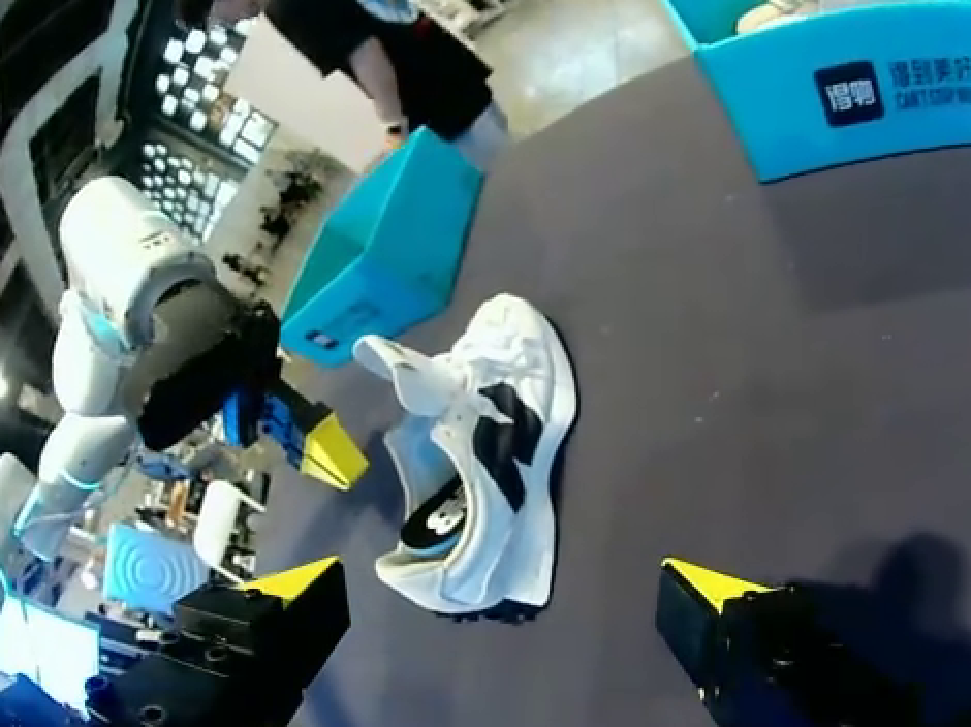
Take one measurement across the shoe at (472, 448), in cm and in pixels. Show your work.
Real span ~ 21.6 cm
Edges: (461, 337), (490, 614)
Apparent span = sqrt((490 - 461)**2 + (614 - 337)**2) = 279 px
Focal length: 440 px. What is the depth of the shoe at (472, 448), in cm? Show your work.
Distance from the camera = focal length * real span / apparent span = 440 * 21.6 / 279 = 34.1 cm
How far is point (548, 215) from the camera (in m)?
0.495
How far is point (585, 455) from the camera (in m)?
0.338
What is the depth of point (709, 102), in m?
0.371
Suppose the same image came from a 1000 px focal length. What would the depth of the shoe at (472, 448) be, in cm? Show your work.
Distance from the camera = focal length * real span / apparent span = 1000 * 21.6 / 279 = 77.4 cm
